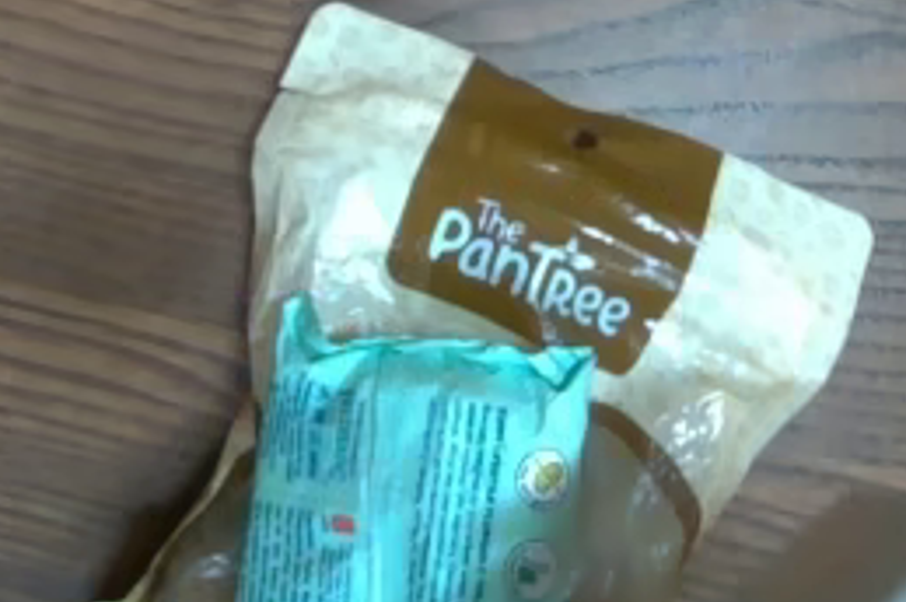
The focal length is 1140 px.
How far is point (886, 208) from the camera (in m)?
0.316
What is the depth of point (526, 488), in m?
0.242
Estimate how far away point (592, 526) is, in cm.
26.8
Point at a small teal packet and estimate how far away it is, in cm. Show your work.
Pixel: (407, 568)
Edges: (248, 529), (572, 587)
Apparent size = √((572 - 248)² + (587 - 529)²) = 329 px
Actual size ≈ 7.2 cm
Depth = focal length · actual size / apparent size = 1140 · 7.2 / 329 = 24.9 cm
